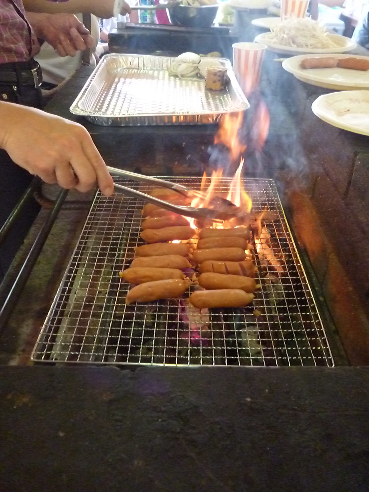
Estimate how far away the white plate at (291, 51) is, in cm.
104.6
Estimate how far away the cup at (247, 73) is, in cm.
76.4
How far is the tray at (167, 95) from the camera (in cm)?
72.4
